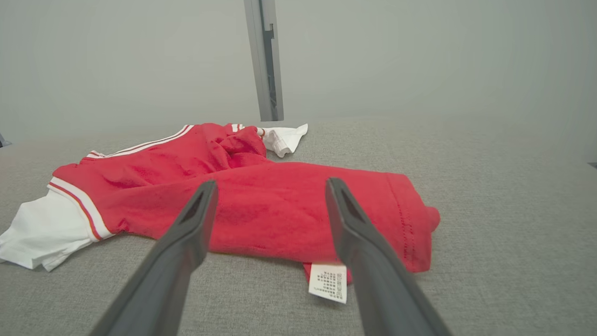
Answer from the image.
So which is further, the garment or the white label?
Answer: The garment
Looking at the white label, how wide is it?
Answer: 26 mm
